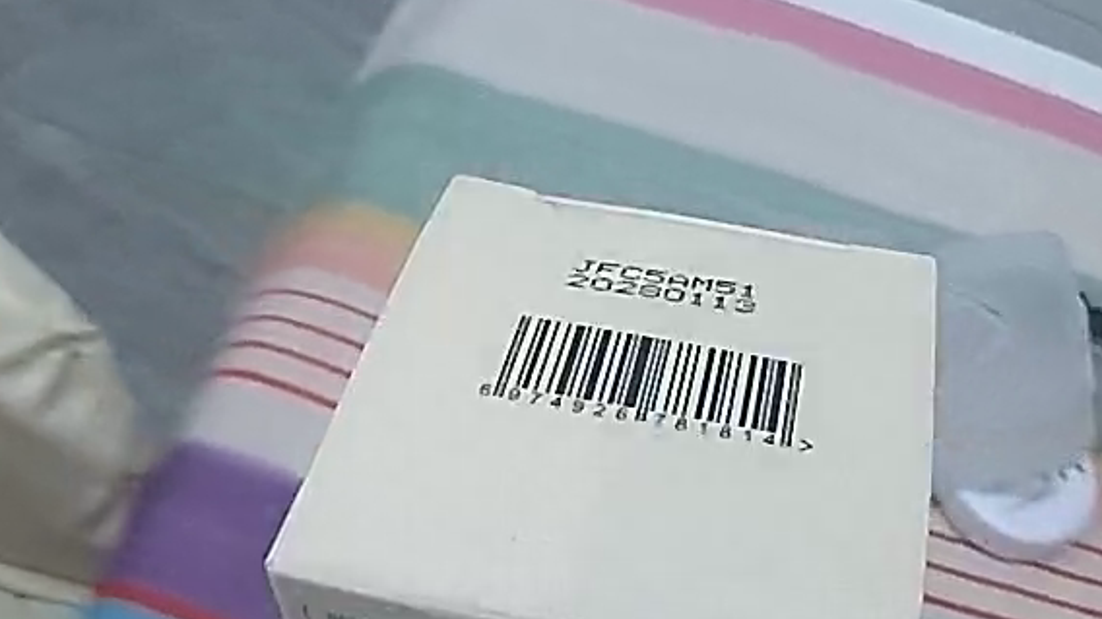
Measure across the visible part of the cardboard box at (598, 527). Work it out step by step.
True size ≈ 4.8 cm
Edges: (305, 477), (922, 583)
Size in pixels = √((922 − 305)² + (583 − 477)²) = 626 px
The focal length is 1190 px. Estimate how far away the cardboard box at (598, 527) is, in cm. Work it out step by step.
Depth = focal length × true size ÷ size in pixels = 1190 × 4.8 ÷ 626 = 9.1 cm
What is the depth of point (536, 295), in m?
0.102
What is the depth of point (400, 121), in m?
0.448
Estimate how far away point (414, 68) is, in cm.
46.8
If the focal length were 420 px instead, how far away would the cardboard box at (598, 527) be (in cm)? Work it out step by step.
Depth = focal length × true size ÷ size in pixels = 420 × 4.8 ÷ 626 = 3.2 cm
